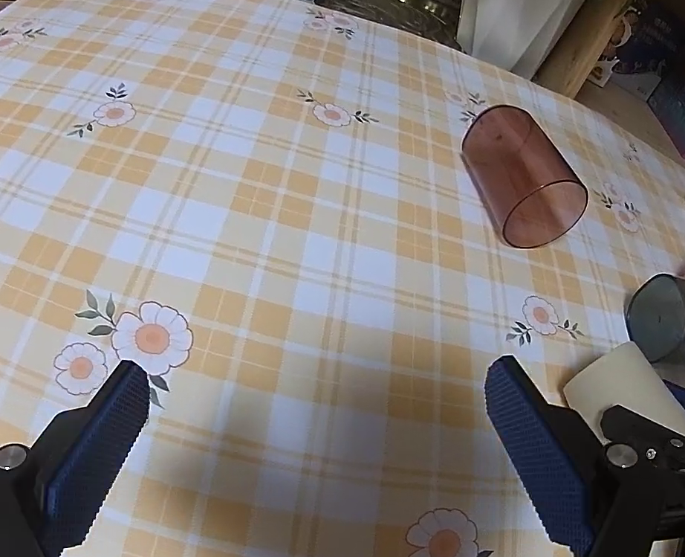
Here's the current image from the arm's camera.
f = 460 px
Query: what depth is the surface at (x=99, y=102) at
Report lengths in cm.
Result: 28 centimeters
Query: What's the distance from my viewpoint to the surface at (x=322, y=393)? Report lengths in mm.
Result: 218 millimeters
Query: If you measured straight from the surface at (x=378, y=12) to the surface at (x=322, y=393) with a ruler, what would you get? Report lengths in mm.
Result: 561 millimeters
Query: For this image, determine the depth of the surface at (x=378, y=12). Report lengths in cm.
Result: 57 centimeters
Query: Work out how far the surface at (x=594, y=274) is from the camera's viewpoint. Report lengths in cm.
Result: 33 centimeters
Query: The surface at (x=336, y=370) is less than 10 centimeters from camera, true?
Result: Nope
